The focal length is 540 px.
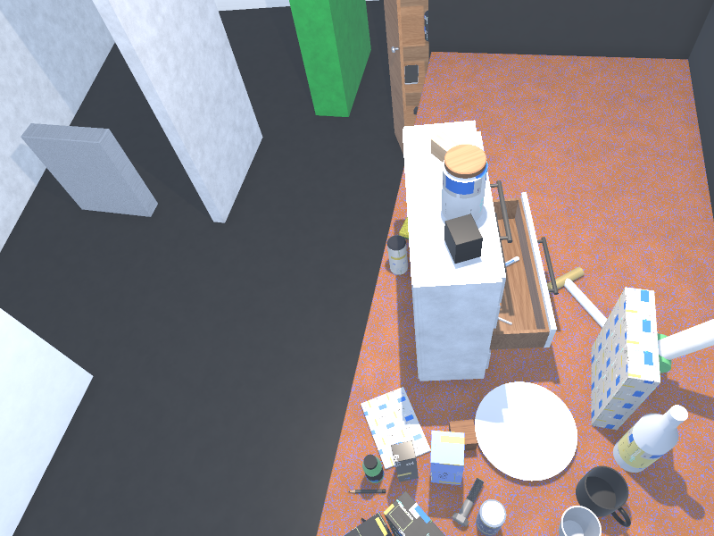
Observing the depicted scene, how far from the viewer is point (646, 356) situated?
3.492 ft

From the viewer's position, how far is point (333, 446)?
7.023 ft

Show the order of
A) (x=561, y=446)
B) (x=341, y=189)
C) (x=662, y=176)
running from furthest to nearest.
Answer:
(x=341, y=189) → (x=662, y=176) → (x=561, y=446)

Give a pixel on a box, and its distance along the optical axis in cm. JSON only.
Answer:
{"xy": [625, 359], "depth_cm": 108.4}

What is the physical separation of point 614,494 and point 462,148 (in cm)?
84.6

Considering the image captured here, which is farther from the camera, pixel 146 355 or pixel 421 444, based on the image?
pixel 146 355

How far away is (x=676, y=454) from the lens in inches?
48.78

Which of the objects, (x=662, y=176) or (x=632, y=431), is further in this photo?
(x=662, y=176)

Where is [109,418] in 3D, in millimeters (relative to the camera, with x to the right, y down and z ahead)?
(-1067, 648, 2322)

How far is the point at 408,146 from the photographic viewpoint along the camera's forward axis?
1229 mm

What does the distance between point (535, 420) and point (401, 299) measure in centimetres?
48.0

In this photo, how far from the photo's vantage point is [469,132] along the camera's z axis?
48.37 inches

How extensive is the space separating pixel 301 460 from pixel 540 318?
1.25m

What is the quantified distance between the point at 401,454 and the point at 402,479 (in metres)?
0.16

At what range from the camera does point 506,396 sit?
1.35 m

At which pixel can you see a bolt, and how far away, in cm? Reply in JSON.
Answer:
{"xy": [468, 504], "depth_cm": 121.1}

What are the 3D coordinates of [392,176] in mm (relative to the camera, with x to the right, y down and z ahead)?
(190, -492, 2897)

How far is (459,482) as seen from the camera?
1.24m

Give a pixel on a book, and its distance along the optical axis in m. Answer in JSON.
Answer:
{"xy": [394, 424], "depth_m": 1.346}

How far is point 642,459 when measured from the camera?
1.15m
